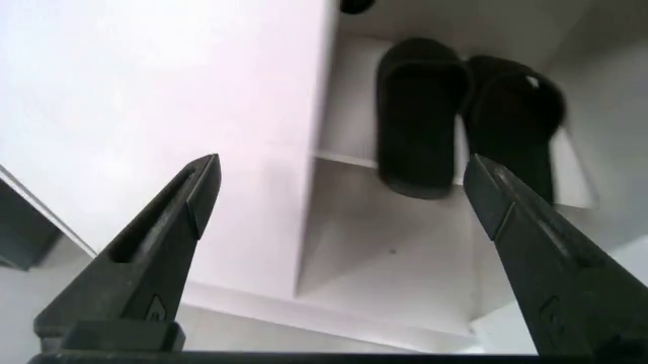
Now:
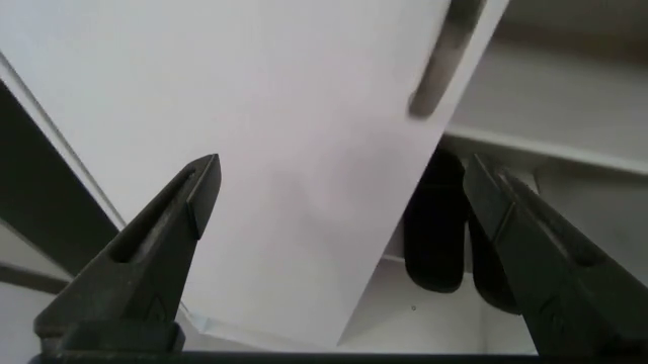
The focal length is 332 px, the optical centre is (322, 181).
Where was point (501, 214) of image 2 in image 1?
on the gripper
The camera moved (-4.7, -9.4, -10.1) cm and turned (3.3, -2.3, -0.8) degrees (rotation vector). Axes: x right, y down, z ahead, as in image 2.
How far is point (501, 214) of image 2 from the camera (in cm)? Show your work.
Same point in image 1: it moves with the camera, so can't triangulate
Depth ~ 10.3 cm
